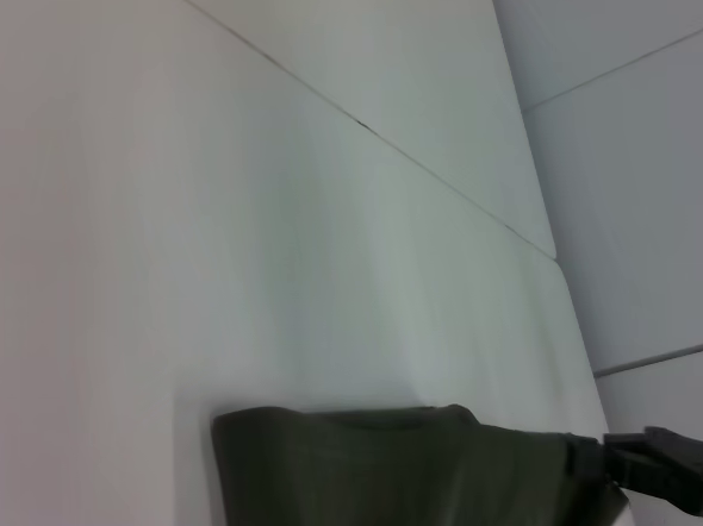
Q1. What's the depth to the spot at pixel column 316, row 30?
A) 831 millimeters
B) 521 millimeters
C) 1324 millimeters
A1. B

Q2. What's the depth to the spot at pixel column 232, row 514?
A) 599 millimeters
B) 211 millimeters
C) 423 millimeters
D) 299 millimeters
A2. D

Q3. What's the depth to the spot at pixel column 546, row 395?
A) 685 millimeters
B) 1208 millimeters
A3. A

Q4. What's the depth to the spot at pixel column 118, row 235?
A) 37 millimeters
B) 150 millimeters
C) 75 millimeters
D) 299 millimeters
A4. D

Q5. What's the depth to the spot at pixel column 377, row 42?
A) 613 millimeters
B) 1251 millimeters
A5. A

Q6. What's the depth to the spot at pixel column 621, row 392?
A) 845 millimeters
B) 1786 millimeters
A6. A

